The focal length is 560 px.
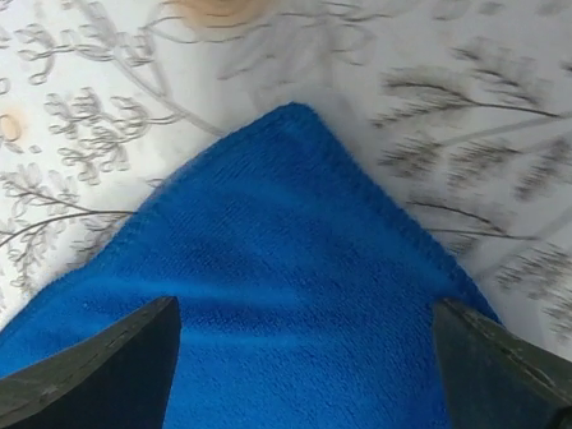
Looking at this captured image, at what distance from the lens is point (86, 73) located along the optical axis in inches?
6.61

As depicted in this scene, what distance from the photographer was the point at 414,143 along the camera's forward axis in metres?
0.137

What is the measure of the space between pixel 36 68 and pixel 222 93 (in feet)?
0.212

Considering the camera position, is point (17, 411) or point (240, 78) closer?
point (17, 411)

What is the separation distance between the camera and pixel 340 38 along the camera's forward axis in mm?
135

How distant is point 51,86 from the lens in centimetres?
17.5

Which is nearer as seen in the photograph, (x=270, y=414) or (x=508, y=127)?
(x=508, y=127)

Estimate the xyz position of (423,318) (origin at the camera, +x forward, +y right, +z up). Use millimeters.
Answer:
(150, 38, -29)

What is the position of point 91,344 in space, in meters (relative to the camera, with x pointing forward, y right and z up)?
(0.107, -0.037, -0.025)

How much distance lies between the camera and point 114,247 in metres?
0.187

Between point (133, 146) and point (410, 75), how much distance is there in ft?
0.283

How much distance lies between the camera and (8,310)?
0.741 ft

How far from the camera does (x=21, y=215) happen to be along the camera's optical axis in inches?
7.95

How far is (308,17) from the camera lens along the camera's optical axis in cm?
13.6

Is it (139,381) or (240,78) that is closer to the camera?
(139,381)

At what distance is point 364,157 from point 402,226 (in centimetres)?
2.1

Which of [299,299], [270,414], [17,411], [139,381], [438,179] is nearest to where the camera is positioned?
[17,411]

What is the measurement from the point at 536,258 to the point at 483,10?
0.060 meters

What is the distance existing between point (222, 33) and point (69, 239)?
0.096 meters

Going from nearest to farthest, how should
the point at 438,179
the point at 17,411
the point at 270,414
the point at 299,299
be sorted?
the point at 17,411
the point at 438,179
the point at 299,299
the point at 270,414

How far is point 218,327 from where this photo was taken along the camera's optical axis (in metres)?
0.182

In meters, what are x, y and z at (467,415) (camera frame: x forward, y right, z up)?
(0.115, 0.039, -0.043)
